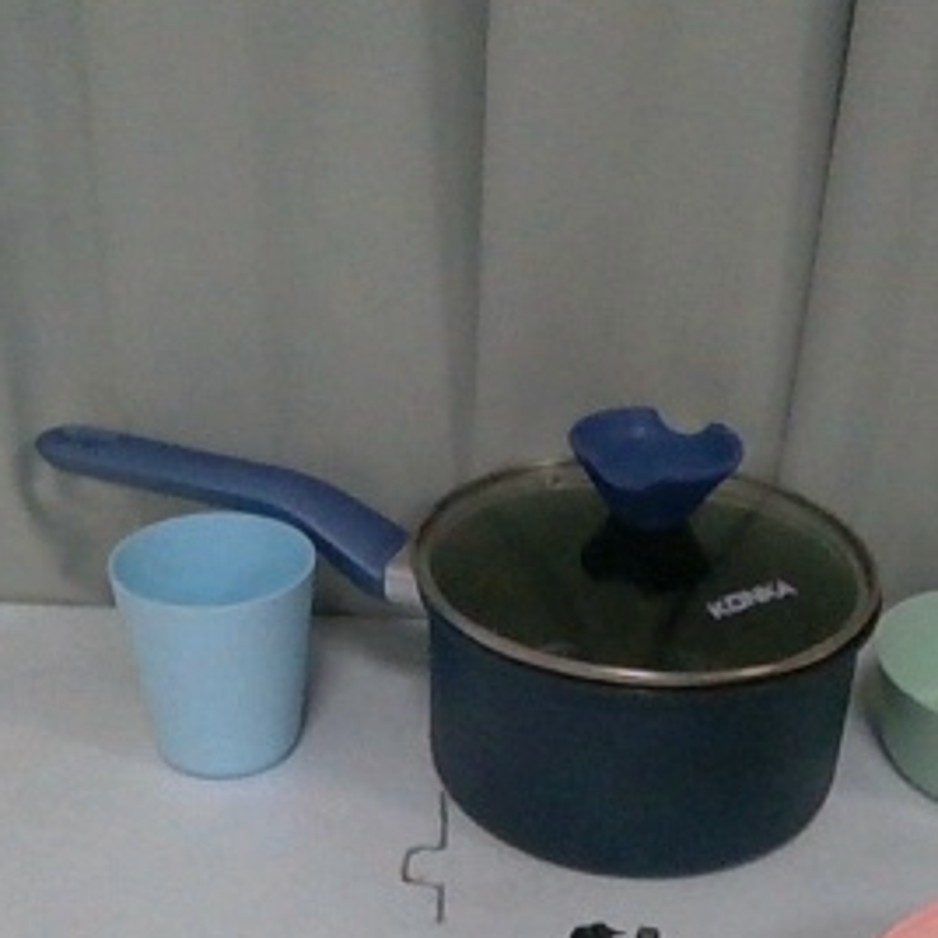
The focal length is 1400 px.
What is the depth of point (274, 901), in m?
0.494
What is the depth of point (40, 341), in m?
0.574
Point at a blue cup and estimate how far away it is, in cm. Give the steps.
Location: (208, 726)
Edges: (211, 512), (211, 775)
Span in the image = 775 − 512 = 263 px
Physical span ≈ 10.4 cm
Depth = focal length × physical span ÷ span in the image = 1400 × 10.4 ÷ 263 = 55.4 cm
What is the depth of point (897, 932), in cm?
42.4
